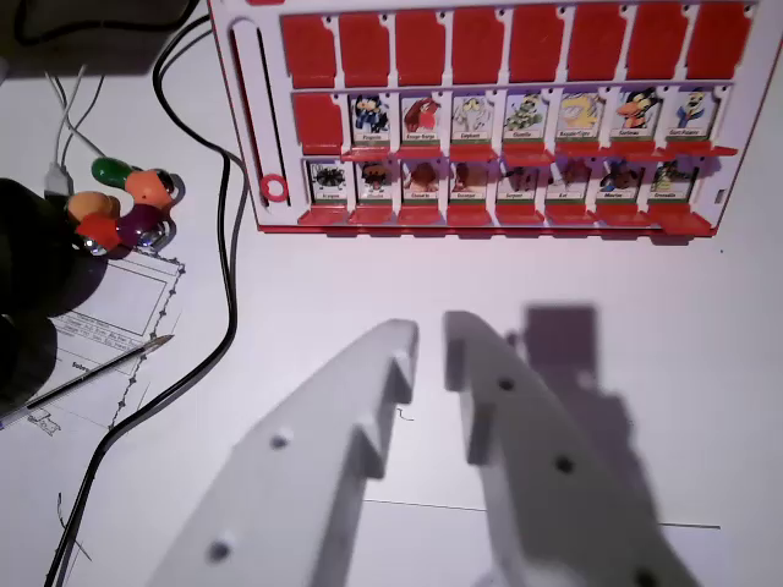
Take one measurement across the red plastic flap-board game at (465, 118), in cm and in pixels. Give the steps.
True size ≈ 30.5 cm
Opposite edges: (235, 118), (755, 118)
Apparent size = 755 - 235 = 520 px
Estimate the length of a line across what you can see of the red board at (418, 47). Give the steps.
True size ≈ 2.6 cm
Opposite edges: (397, 47), (444, 47)
Apparent size = 444 - 397 = 47 px
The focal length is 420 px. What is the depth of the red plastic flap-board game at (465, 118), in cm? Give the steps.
Depth = focal length * true size / apparent size = 420 * 30.5 / 520 = 24.6 cm
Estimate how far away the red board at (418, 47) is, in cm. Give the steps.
Depth = focal length * true size / apparent size = 420 * 2.6 / 47 = 23.2 cm
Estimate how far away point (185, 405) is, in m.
0.285
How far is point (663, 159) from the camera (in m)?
0.251
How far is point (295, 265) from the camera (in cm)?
30.4
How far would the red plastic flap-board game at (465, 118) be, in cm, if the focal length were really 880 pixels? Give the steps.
Depth = focal length * true size / apparent size = 880 * 30.5 / 520 = 51.6 cm
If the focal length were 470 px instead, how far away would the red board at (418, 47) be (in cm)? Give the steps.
Depth = focal length * true size / apparent size = 470 * 2.6 / 47 = 26.0 cm
